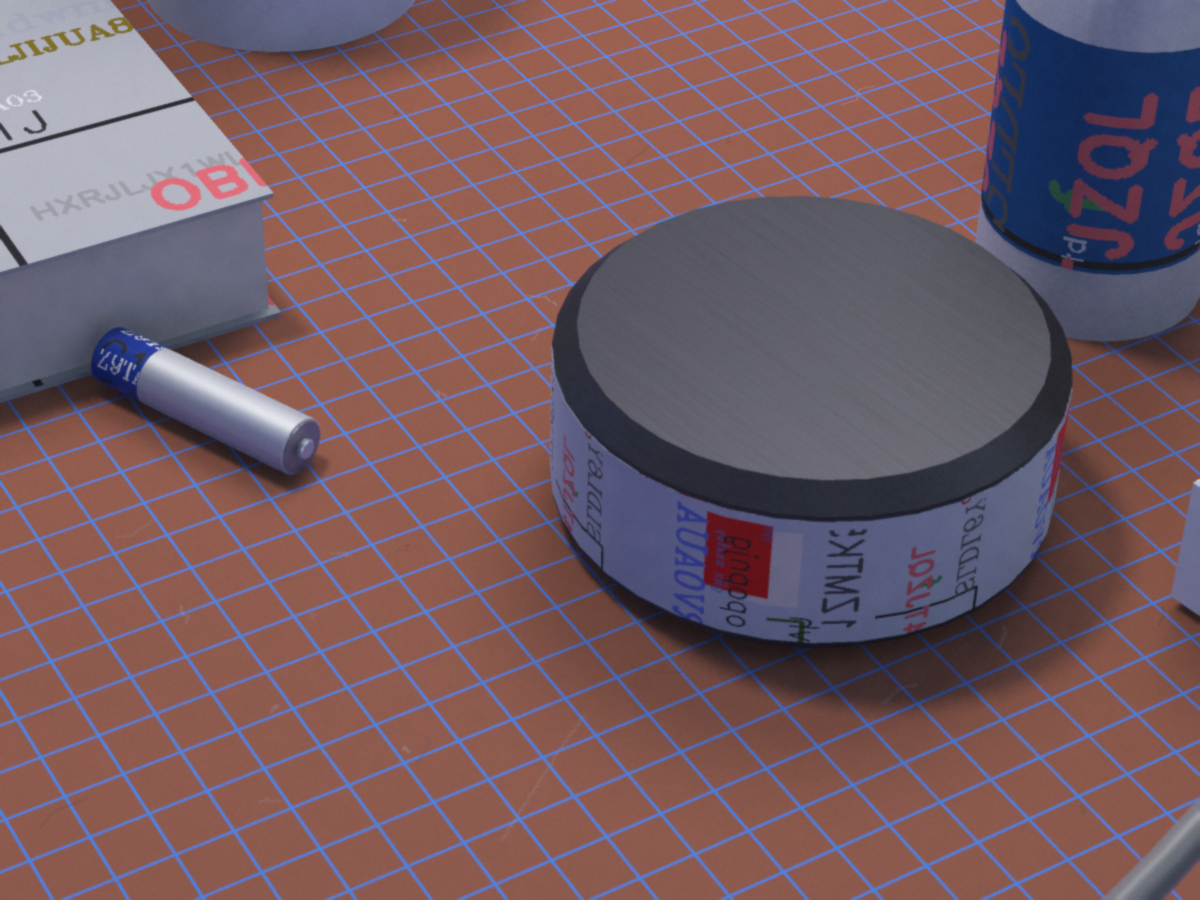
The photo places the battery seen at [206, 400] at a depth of 48.6 cm.
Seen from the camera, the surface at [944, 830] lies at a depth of 42.4 cm.
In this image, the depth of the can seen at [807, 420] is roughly 44.3 cm.
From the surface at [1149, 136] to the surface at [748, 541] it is 11.3 cm.
